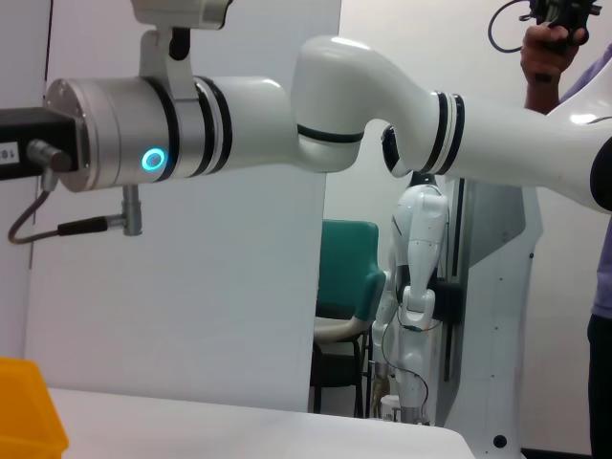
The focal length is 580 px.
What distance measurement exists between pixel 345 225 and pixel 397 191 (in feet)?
2.83

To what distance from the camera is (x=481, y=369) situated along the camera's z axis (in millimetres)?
1948

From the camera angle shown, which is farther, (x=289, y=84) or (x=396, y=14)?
(x=396, y=14)

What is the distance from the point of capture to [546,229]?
2.63 meters

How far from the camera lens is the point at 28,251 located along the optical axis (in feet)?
2.63

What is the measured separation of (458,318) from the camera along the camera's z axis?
1.95m

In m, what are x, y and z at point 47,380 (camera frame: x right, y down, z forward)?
(-0.345, 0.203, 0.807)

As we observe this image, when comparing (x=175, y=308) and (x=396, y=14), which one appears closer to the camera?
(x=175, y=308)

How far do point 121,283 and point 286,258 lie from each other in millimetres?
228

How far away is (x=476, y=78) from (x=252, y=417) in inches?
86.49

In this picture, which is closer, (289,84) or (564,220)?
(289,84)

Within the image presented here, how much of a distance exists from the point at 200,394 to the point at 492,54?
7.345ft

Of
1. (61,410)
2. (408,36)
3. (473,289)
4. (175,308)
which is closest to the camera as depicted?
(61,410)

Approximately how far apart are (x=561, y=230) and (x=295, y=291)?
7.170 ft

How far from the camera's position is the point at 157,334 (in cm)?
80.0

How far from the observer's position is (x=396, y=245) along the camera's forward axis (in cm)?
202.0

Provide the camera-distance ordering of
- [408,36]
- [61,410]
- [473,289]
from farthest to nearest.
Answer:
[408,36] → [473,289] → [61,410]

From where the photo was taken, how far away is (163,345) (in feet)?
2.62

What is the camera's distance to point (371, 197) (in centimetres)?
259.7

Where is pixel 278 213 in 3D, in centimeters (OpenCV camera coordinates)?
(-2.8, -2.5, 78.8)

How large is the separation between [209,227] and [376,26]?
204.9 centimetres

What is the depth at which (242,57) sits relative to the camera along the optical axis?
2.585 ft

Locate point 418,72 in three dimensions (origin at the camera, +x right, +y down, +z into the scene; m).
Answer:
(0.522, -0.702, 2.569)
